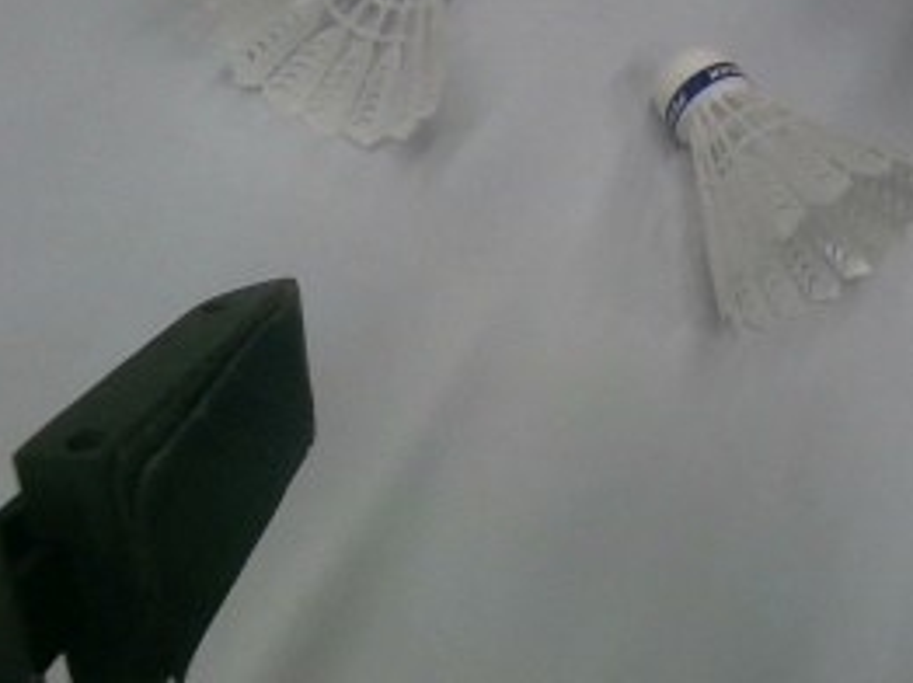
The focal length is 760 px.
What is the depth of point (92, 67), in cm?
19.3
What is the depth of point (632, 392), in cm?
19.9
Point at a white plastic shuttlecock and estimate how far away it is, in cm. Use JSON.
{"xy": [813, 196], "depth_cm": 17.2}
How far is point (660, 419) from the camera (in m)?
0.20
